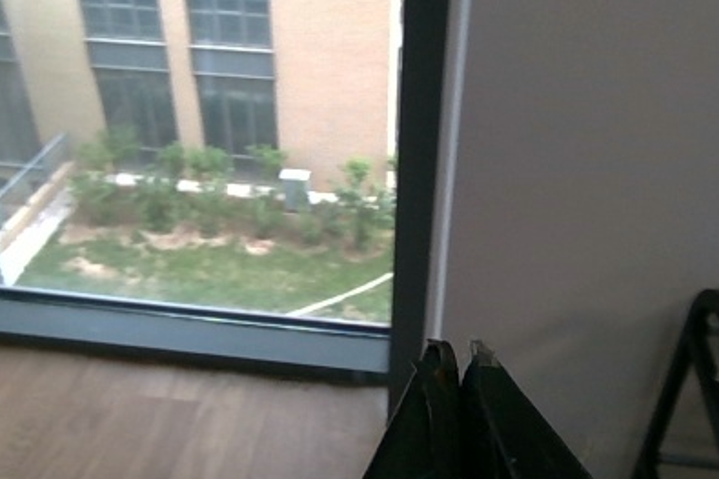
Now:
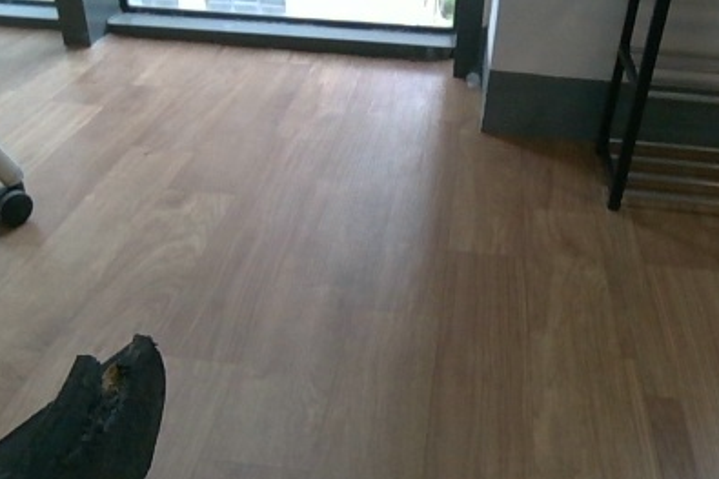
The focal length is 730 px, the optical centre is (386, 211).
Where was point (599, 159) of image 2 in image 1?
hidden
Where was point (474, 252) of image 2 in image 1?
hidden
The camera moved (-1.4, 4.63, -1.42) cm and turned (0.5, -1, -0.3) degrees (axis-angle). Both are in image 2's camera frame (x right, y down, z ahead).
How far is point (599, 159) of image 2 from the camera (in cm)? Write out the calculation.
In image 1: hidden, so can't triangulate
Depth by eye ≈ 121.2 cm
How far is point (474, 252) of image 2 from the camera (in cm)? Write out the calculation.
In image 1: hidden, so can't triangulate
Depth by eye ≈ 97.5 cm
